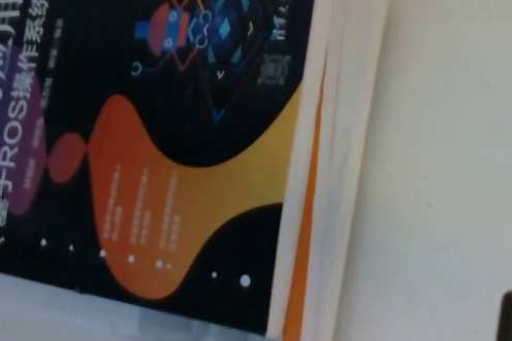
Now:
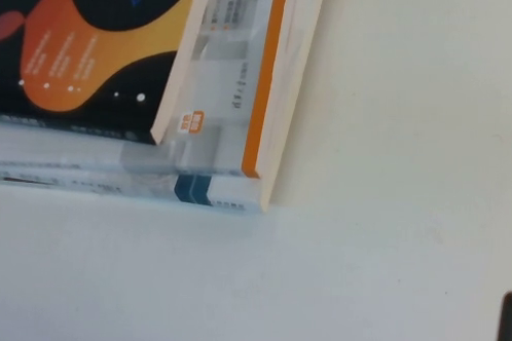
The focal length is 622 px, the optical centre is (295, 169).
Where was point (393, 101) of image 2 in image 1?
[484, 218]
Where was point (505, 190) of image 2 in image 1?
out of view
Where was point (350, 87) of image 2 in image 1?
[423, 194]
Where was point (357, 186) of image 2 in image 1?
out of view
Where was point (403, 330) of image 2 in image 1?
out of view
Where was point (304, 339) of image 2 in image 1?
out of view
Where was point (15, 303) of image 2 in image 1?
out of view
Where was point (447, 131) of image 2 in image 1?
out of view
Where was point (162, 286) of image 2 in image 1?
out of view
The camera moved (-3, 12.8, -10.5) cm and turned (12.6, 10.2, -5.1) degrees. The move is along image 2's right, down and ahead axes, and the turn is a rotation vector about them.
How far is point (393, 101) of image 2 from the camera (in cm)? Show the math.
Match in image 1: (484, 218)
Lens distortion: small
Corrected for the turn = (484, 218) rotated by (-12.6, -10.2, 5.1) degrees = (362, 368)
Disparity in y = 368 - 101 = 267 px
Pixels from centre = 368 - 169 = 199 px
Depth = (focal length * move down - pixels from centre * move ahead) / disparity = (622 * 12.8 - 199 * (-10.5)) / 267 = (7961.6 - (-2089.5)) / 267 = 10051.1 / 267 = 37.6 cm
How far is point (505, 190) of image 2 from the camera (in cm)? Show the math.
Match in image 1: out of view, so can't triangulate
Depth by eye: about 33.8 cm
